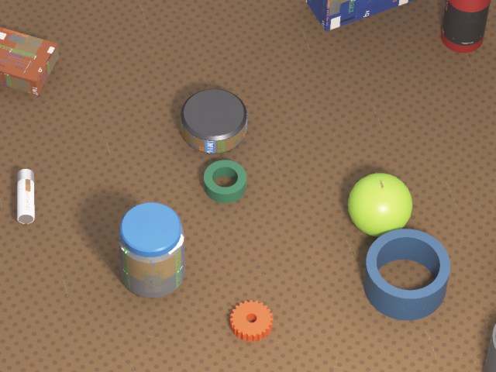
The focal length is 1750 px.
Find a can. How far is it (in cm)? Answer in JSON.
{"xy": [213, 121], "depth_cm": 222.6}
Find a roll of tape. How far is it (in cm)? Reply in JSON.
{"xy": [410, 250], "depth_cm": 213.0}
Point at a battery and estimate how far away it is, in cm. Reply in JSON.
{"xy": [25, 196], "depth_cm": 216.9}
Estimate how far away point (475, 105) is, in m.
2.292
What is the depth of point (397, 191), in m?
2.123
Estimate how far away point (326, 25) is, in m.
2.355
